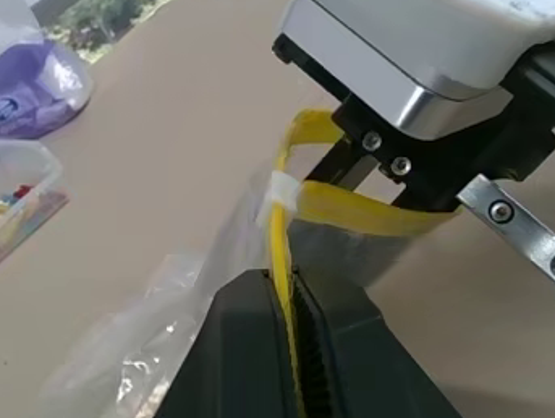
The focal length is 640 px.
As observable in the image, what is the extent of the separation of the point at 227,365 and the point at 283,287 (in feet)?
0.066

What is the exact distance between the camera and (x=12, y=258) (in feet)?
1.314

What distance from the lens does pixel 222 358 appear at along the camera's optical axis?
6.9cm

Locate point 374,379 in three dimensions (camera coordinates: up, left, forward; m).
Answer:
(-0.018, -0.010, 0.067)

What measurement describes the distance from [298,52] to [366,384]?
80mm

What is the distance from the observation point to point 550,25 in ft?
0.353

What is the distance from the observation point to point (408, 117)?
11.7 cm

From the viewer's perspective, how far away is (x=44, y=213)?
0.423m

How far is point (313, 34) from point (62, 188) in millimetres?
362

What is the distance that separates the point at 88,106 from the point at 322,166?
500 mm

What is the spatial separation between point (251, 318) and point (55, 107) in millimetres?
555

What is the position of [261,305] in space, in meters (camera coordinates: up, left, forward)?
(-0.012, 0.002, 0.080)

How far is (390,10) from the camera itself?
111 mm

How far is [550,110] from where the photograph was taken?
4.28 inches

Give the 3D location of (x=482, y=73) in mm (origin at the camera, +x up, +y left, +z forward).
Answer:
(22, -34, 109)

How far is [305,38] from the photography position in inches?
4.97

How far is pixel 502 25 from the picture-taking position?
103 mm
